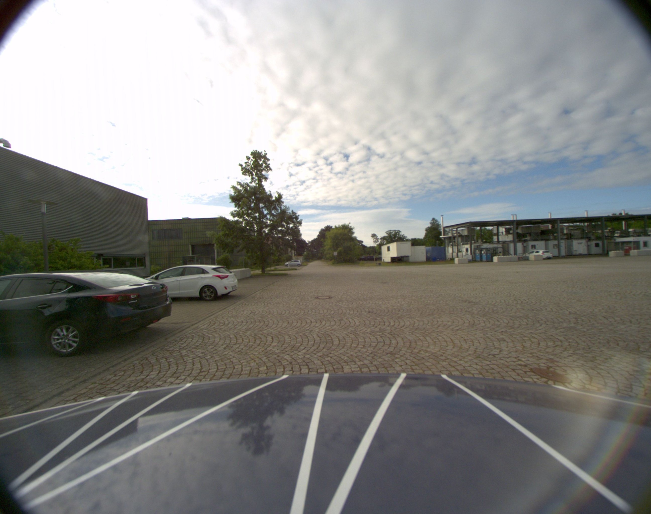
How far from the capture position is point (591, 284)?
10.6 meters

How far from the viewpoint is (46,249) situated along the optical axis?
1140 cm

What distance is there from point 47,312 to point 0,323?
736 mm

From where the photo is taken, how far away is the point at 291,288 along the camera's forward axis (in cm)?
1377

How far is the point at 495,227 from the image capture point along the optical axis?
141 feet

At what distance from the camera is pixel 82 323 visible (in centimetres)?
386

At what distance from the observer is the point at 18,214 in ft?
45.5

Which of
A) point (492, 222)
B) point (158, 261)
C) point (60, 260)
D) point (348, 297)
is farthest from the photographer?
point (158, 261)

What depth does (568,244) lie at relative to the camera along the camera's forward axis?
42.0 metres

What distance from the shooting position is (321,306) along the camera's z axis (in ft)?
27.8

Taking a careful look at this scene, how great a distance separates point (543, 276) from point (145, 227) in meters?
34.7

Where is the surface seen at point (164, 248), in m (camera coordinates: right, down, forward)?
(-31.34, -2.13, 44.06)

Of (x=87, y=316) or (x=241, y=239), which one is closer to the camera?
(x=87, y=316)

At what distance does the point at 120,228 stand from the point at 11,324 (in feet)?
73.7

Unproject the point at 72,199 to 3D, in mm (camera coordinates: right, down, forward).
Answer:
(-18885, -4448, 16984)

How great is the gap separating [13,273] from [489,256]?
1869 inches

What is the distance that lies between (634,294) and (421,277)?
11.5 metres

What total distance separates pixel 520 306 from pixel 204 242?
157ft

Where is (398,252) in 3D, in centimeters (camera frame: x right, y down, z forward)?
(1188, -115, 3786)

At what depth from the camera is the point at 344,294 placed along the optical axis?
11438mm

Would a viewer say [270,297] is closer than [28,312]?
No

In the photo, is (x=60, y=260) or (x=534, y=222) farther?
(x=534, y=222)

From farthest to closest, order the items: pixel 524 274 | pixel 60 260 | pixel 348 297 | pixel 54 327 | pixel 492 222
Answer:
pixel 492 222 > pixel 524 274 > pixel 60 260 > pixel 348 297 > pixel 54 327
